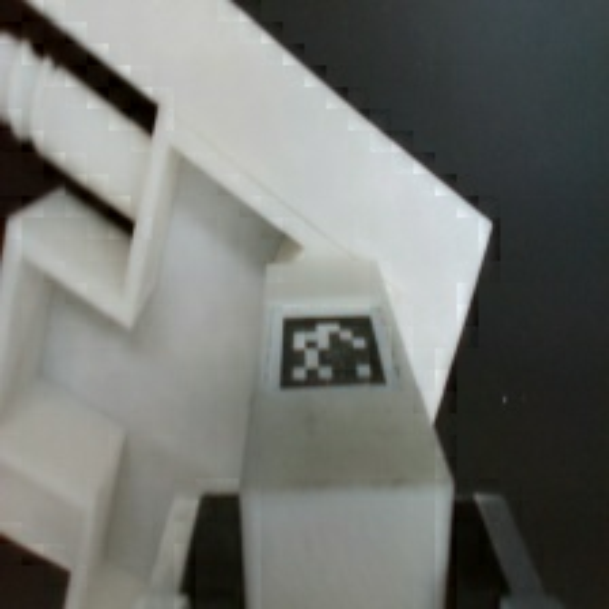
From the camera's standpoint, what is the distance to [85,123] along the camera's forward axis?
121mm

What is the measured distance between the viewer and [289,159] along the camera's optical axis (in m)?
0.114

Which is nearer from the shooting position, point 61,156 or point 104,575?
point 61,156

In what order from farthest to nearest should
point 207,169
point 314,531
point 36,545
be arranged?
point 36,545, point 207,169, point 314,531

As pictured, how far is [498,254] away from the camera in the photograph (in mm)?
154

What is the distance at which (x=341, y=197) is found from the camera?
116 millimetres

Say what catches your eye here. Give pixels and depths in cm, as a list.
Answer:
- tagged bar (333, 381): 7.6 cm

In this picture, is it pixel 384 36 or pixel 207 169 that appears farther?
pixel 384 36

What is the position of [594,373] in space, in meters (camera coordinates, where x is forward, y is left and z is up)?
(0.164, -0.108, -0.016)

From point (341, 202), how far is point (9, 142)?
0.351 ft

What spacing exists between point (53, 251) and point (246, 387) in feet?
0.210

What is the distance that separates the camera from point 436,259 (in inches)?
4.76

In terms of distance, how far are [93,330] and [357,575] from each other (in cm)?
11.5

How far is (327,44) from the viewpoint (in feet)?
0.455

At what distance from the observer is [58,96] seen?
0.119 meters

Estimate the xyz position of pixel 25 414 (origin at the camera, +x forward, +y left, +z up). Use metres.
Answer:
(0.134, 0.088, -0.020)

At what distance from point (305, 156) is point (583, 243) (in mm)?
108

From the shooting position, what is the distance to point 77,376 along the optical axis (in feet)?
0.486
